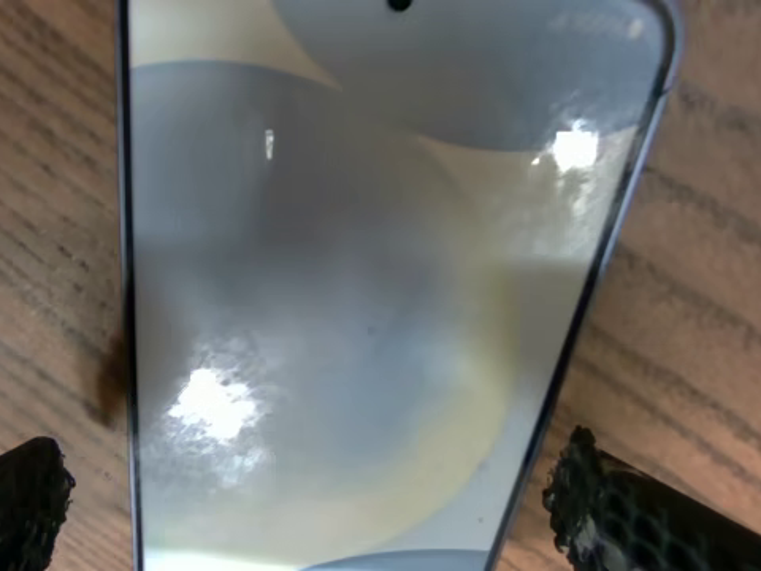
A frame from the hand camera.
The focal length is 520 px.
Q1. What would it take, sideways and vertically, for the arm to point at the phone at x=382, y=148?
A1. Right 0.4 inches and up 2.2 inches.

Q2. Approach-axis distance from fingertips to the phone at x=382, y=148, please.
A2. Roughly 0.4 inches.

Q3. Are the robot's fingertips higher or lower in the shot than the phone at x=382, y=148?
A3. Lower.

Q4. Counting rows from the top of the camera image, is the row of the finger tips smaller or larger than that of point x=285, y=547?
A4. Smaller.

